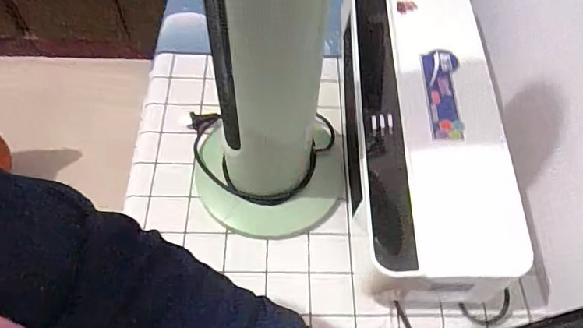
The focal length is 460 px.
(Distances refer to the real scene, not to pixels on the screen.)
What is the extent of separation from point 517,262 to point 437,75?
269 mm

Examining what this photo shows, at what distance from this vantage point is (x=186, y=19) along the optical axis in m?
0.906

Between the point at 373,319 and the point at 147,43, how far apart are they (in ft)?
1.765

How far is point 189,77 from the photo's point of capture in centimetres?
82.4

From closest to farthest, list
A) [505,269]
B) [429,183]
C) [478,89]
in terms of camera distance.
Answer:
[505,269], [429,183], [478,89]

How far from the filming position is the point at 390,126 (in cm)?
60.7

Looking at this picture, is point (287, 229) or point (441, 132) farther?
point (287, 229)

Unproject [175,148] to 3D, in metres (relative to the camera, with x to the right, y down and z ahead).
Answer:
(-0.184, -0.025, 0.744)

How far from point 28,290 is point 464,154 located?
49.4cm

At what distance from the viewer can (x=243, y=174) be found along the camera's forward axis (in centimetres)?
64.0

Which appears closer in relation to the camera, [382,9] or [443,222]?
[443,222]

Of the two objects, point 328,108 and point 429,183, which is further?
point 328,108

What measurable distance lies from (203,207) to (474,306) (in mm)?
406

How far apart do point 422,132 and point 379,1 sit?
0.303 meters

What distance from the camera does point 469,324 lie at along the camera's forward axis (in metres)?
0.612

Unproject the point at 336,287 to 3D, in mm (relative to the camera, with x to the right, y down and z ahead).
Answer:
(63, 171, 635)

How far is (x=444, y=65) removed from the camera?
2.130ft

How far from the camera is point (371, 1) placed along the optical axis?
0.791 metres

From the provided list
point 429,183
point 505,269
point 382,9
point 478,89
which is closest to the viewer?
point 505,269

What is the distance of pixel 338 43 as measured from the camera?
0.858m

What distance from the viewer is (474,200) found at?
556 mm

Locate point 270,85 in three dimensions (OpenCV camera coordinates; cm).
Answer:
(-2.5, -9.4, 55.9)

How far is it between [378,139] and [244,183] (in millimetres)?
293
